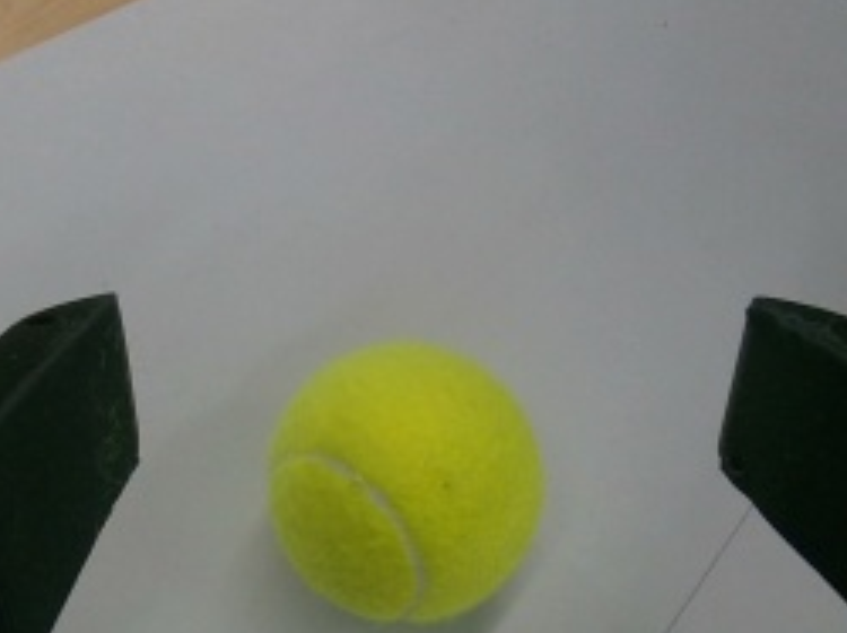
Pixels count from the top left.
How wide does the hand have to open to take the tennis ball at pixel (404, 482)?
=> It's about 6.2 centimeters across.
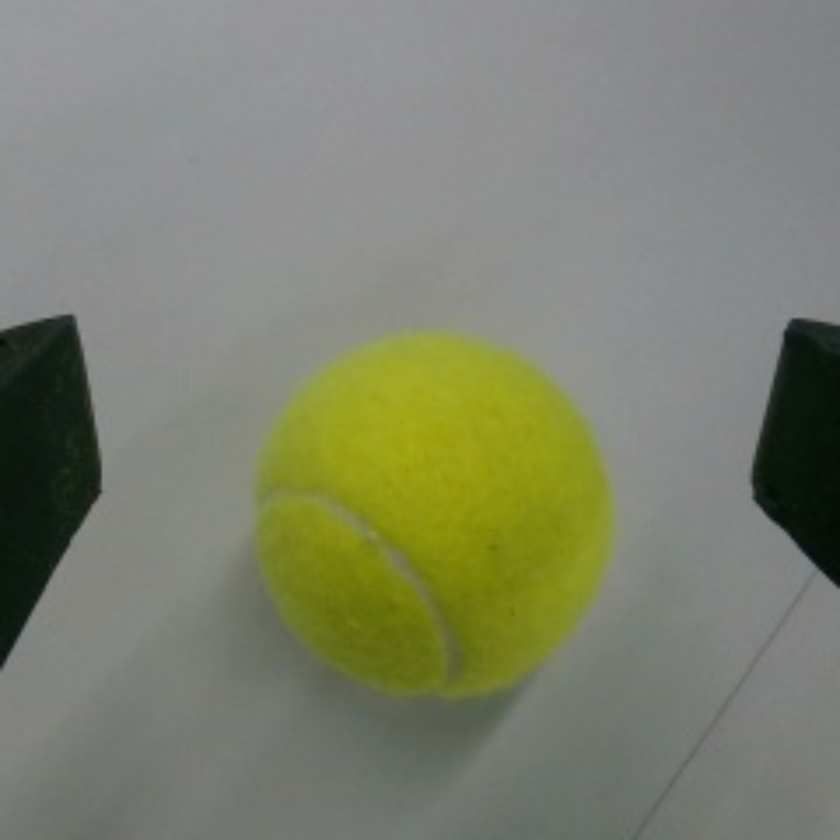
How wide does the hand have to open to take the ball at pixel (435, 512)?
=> It's about 6.1 centimeters across.
